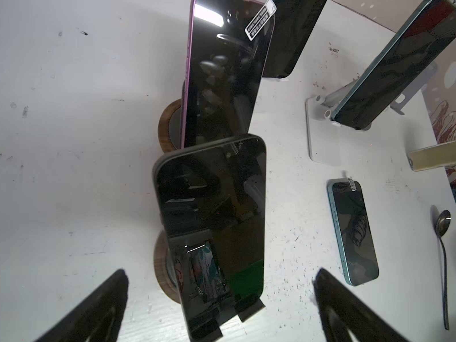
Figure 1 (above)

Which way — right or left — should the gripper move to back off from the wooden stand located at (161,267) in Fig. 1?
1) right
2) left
1) right

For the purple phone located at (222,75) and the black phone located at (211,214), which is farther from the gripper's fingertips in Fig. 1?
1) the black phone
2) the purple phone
2) the purple phone

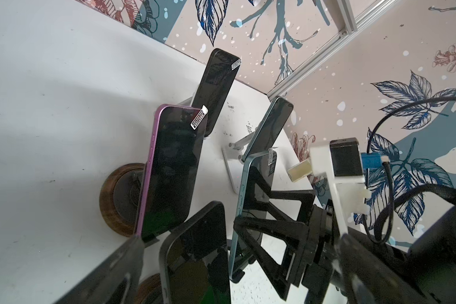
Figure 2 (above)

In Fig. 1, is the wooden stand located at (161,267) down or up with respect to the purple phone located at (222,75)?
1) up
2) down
2) down

